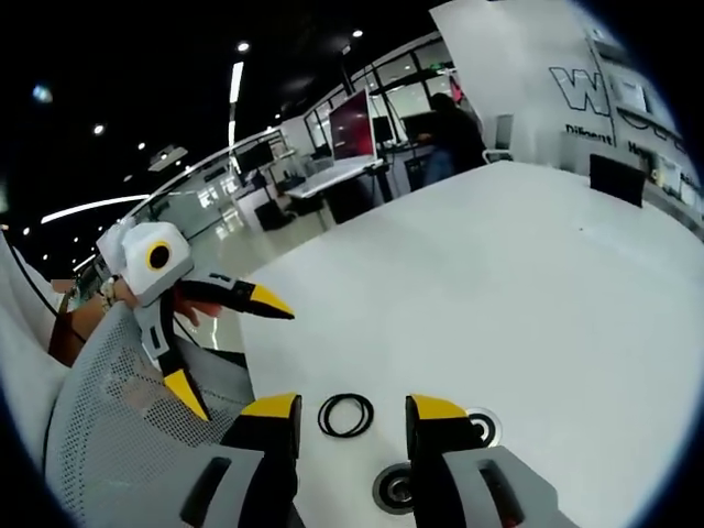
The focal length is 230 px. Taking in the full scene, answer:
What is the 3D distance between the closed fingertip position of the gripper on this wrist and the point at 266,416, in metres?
0.060

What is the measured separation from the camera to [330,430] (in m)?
0.174

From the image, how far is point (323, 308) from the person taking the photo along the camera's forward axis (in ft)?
1.059

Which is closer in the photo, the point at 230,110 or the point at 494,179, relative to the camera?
the point at 494,179

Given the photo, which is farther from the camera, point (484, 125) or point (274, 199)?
point (274, 199)

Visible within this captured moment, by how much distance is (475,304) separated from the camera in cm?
24.6

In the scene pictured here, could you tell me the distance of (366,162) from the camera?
0.634 meters

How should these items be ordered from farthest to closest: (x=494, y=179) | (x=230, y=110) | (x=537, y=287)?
(x=230, y=110), (x=494, y=179), (x=537, y=287)

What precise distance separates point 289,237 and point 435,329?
3.103 metres

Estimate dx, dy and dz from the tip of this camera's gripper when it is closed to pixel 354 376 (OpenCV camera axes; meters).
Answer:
(-0.004, 0.034, 0.093)

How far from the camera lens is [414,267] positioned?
0.341m

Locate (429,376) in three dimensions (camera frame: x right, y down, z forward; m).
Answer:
(0.069, 0.089, 0.194)

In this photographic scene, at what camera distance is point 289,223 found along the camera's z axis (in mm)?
3595

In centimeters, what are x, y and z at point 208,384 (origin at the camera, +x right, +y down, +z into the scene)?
(-17.4, 12.4, 21.8)

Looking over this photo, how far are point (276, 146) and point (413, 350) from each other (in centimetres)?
565.8

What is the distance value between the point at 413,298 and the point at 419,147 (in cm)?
202.4

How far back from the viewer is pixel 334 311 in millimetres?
311

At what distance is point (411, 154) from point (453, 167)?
1.342 feet

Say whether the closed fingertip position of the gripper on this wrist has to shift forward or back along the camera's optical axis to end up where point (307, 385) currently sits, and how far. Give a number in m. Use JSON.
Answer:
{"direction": "forward", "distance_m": 0.098}

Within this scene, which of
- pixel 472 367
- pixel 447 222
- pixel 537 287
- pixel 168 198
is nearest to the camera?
pixel 472 367

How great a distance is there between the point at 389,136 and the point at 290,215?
204.9 cm

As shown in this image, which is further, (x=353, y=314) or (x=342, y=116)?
(x=342, y=116)

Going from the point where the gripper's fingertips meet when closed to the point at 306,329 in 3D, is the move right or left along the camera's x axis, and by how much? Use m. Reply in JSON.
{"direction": "left", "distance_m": 0.067}

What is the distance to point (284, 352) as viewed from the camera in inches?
10.74

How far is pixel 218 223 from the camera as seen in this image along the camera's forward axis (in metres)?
4.468

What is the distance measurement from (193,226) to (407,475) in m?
5.760

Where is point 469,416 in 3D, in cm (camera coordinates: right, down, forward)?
(8.5, 10.0, 13.5)
